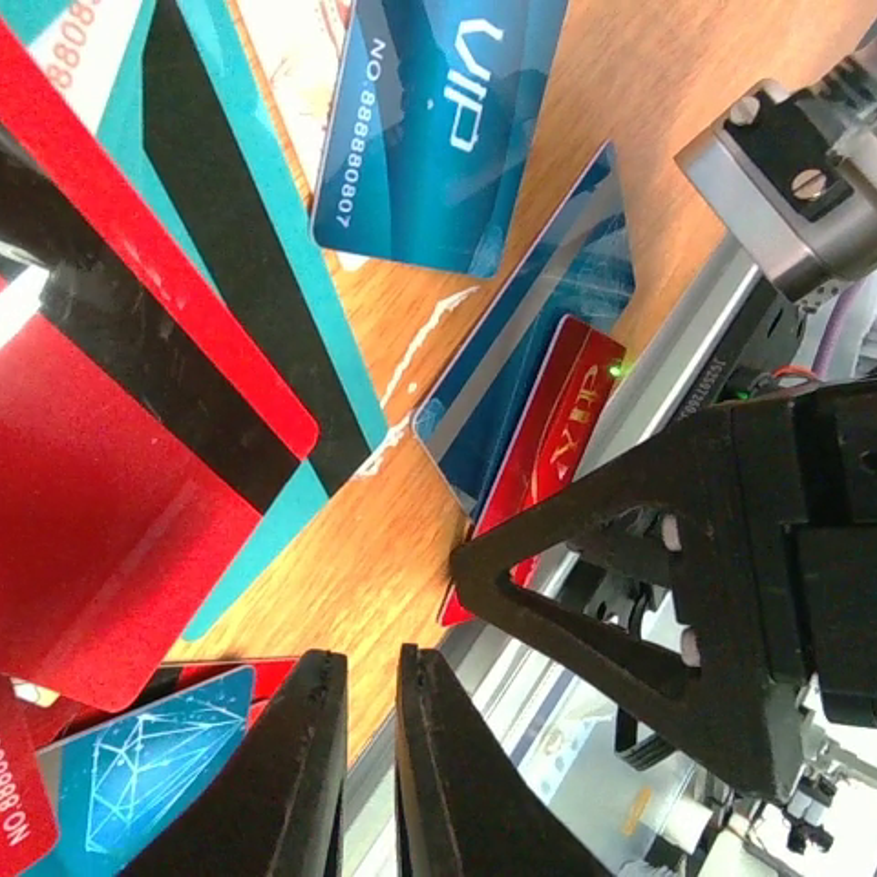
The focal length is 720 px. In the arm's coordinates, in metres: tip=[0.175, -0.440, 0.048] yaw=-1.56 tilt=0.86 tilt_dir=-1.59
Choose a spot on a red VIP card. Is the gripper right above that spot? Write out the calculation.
Red VIP card: pixel (581, 366)
Spot straight below the gripper: (222, 583)
Offset right in the picture ~ 0.122 m
Offset up in the picture ~ 0.001 m
Picture right, in the arm's axes = (cos(yaw), sin(yaw)) = (cos(-1.56), sin(-1.56)) = (0.011, -1.000)
Picture up, in the arm's axes = (-sin(yaw), cos(yaw)) = (1.000, 0.011)
Move = offset right * picture right + offset up * picture up = 0.122 * (0.011, -1.000) + 0.001 * (1.000, 0.011) = (0.002, -0.122) m
Goal = tip + move = (0.175, -0.440) + (0.002, -0.122) = (0.177, -0.562) m
Length of the move = sqrt(0.002**2 + (-0.122)**2) = 0.122 m
Lined up (within 0.02 m)? 0.122 >= 0.02, so no
